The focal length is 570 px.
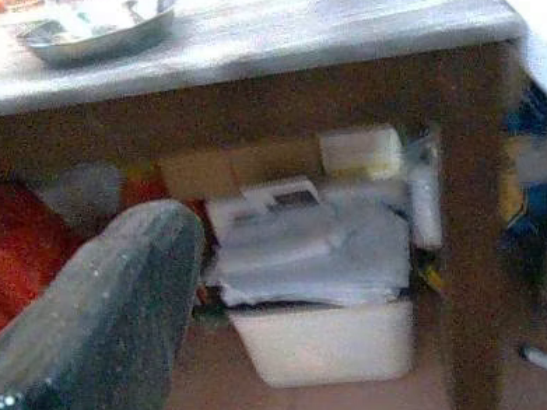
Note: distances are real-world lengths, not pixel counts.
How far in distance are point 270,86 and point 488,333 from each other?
40.3 cm

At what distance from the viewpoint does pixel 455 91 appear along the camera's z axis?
48.3 centimetres

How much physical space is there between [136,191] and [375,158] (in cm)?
48.5

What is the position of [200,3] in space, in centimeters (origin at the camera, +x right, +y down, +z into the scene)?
(-8.4, -23.8, 67.8)

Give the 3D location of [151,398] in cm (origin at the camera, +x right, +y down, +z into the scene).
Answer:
(-1.7, 2.7, 8.1)

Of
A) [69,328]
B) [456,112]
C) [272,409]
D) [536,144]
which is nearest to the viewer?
[69,328]

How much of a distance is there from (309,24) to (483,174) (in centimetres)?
21.6

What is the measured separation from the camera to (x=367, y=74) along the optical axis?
0.483m

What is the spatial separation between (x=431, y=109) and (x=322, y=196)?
0.555 meters

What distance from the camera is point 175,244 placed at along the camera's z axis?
0.294ft

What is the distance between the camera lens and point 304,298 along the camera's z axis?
36.10 inches

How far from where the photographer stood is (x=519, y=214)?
830 mm

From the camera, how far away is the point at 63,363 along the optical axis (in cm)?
6.3

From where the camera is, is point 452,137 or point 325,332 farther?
point 325,332

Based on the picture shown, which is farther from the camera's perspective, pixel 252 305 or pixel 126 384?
pixel 252 305

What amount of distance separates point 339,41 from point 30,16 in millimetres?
543

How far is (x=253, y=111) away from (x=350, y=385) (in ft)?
2.189

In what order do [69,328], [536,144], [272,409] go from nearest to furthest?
[69,328] → [536,144] → [272,409]

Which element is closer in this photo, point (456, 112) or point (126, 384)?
point (126, 384)

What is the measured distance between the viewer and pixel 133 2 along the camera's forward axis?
2.015ft

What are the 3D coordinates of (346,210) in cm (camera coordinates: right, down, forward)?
(13.2, 1.0, 101.2)

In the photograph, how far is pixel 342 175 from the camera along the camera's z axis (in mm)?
1095

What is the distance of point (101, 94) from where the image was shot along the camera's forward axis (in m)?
0.499
